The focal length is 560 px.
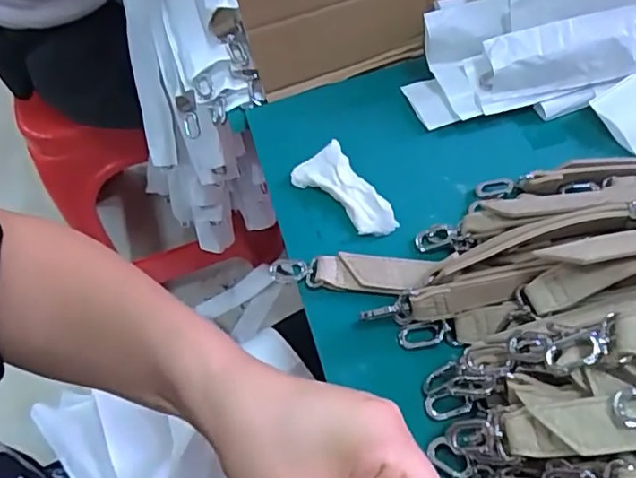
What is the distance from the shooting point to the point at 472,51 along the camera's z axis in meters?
0.472

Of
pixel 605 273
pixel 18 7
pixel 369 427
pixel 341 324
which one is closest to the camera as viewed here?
pixel 369 427

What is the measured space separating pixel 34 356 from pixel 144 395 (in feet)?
0.297

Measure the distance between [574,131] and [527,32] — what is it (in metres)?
0.092

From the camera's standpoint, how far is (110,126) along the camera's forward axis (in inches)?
36.20

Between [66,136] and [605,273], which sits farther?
[66,136]

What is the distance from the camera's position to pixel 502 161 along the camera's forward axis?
18.31 inches

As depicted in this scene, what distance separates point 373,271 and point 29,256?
218mm

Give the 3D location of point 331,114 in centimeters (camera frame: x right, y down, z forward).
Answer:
(1.3, -11.6, 51.3)

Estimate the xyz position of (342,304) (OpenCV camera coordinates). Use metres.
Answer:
(0.018, 0.045, 0.401)

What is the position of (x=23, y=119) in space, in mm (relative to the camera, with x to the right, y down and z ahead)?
(-481, -197, 936)

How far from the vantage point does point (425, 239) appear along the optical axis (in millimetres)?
415

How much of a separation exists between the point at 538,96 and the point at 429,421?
0.918 feet

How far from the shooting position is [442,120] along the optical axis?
0.471 metres

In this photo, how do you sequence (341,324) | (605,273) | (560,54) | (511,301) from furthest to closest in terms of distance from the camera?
(560,54) → (341,324) → (511,301) → (605,273)

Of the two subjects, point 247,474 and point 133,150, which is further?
point 133,150

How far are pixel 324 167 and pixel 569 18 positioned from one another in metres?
0.239

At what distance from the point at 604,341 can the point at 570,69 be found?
27.4 centimetres

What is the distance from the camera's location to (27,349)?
341 millimetres

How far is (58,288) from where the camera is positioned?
33.0 cm

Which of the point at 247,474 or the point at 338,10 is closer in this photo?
the point at 247,474

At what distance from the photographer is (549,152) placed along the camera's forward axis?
0.453 m

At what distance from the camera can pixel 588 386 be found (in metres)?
0.271
